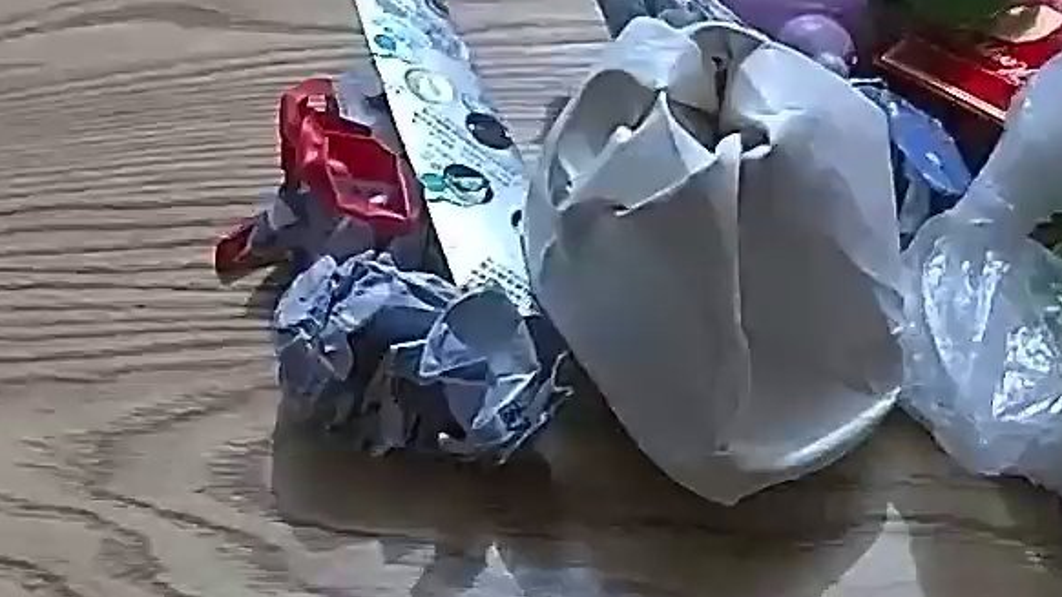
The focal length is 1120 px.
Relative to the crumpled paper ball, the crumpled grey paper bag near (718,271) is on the right in the image.
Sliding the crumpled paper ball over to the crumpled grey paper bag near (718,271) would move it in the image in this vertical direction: up.
